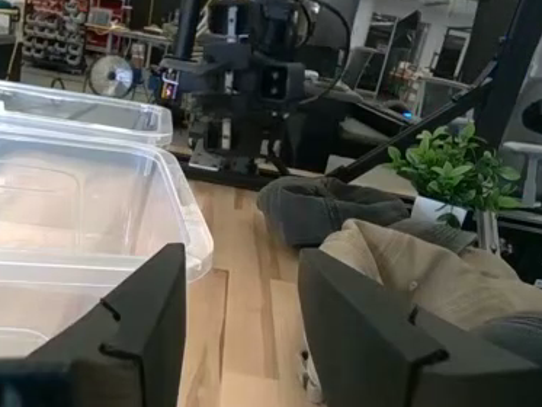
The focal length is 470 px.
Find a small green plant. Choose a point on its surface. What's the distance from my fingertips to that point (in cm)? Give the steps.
Where the fingertips would meet: at (249, 267), depth ≈ 11.0 cm
Small green plant: at (455, 172), depth ≈ 59.9 cm
Ahead = object depth - fingertip depth = 59.9 - 11.0 = 48.9 cm
Right of the fingertips ≈ 31.0 cm
Down from the fingertips ≈ -3.5 cm
Total distance = √(ahead² + right² + down²) = √(48.9² + 31.0² + (-3.5)²) = 58.0 cm
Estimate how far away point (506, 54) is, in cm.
65.3
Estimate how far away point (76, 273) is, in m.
0.19
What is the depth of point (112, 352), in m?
0.06
